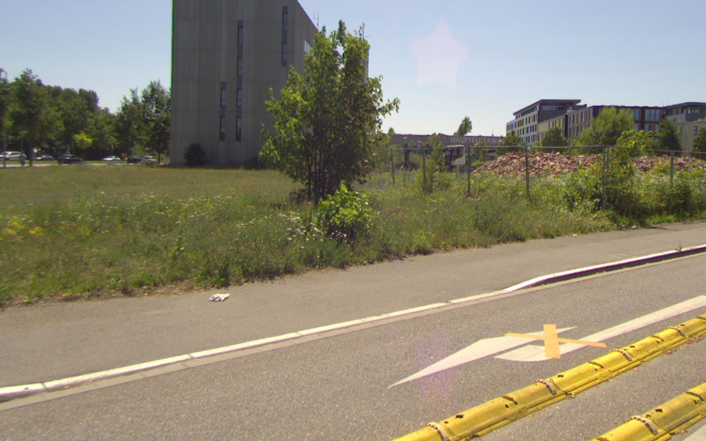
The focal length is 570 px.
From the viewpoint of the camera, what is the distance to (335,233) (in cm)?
906

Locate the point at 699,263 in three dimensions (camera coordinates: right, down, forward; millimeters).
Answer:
(5606, 675, 8885)

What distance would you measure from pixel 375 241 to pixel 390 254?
0.36 metres

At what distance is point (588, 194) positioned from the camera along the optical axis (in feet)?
47.1

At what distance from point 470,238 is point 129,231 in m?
5.64

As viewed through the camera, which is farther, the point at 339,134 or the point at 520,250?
the point at 339,134

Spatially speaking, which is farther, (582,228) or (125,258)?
(582,228)

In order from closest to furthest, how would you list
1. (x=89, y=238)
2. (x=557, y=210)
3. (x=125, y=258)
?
(x=125, y=258), (x=89, y=238), (x=557, y=210)

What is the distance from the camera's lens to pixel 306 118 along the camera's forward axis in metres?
17.7

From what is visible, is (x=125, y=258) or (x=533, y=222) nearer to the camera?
(x=125, y=258)

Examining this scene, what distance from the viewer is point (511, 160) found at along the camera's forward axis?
127 feet

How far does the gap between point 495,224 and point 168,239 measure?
231 inches

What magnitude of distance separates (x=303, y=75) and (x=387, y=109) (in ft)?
9.44

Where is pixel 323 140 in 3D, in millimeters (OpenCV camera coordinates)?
(-892, -2409, 17638)

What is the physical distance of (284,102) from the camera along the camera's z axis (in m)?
16.1

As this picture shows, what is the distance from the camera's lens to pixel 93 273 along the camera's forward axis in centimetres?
702

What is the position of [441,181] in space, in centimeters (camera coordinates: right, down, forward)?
(369, -157, 2348)

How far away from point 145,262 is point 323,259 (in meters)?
2.32

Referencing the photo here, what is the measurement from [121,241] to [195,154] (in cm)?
7132

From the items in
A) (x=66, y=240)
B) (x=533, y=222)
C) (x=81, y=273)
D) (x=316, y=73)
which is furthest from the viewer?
(x=316, y=73)

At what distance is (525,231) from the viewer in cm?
1101

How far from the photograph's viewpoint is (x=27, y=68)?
6278 cm

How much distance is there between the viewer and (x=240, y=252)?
25.4 ft
